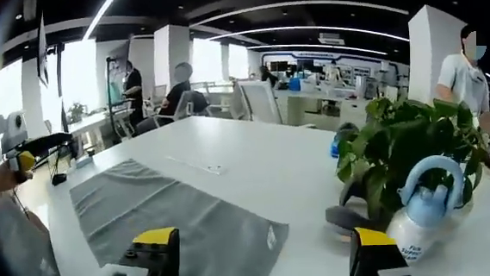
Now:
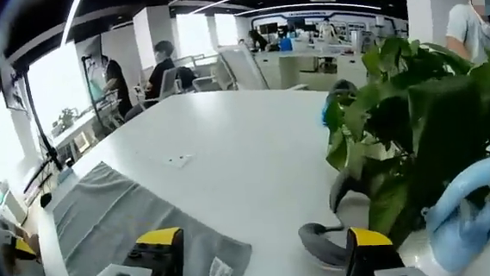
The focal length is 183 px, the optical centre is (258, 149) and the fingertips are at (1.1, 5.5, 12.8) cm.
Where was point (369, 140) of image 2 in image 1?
[365, 159]
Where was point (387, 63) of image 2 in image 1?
[379, 113]
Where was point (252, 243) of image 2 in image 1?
[288, 223]
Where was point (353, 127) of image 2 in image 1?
[357, 151]
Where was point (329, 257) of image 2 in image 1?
[350, 223]
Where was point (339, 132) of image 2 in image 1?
[347, 158]
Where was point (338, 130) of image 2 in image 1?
[346, 157]
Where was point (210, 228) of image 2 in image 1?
[254, 214]
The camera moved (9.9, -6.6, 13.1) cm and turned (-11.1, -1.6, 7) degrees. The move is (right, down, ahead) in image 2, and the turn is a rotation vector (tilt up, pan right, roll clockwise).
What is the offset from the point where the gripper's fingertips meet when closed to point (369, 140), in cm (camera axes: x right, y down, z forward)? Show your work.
Match in image 1: (365, 159)
Lens distortion: large, but it has little effect on this depth
Corrected for the turn = (365, 159) rotated by (11.1, 1.6, -7) degrees = (372, 109)
Shift in y = 109 − 140 = -31 px
Pixels from centre = 109 − 149 = -40 px
Depth = (focal length × move down − pixels from centre × move ahead) ÷ shift = (183 × (-6.6) − (-40) × 13.1) ÷ (-31) = (-1207.8 − (-524)) ÷ (-31) = -683.8 ÷ (-31) = 22.1 cm
Right of the camera ≈ 15.5 cm
Down from the camera ≈ -1.3 cm
From the fingertips = (right, down, depth) − fingertips = (15.5, -1.3, 22.1) − (1.1, 5.5, 12.8) = (14.4, -6.8, 9.3) cm
Would closing now pinch that exact spot? no
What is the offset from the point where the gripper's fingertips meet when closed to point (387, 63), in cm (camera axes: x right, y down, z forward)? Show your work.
Match in image 1: (379, 113)
Lens distortion: too large to triangulate
Depth by eye ≈ 14.7 cm
Right of the camera ≈ 14.1 cm
Down from the camera ≈ -9.5 cm
From the fingertips = (right, down, depth) − fingertips = (14.1, -9.5, 14.7) − (1.1, 5.5, 12.8) = (13.0, -15.0, 1.9) cm
Would closing now pinch that exact spot? no
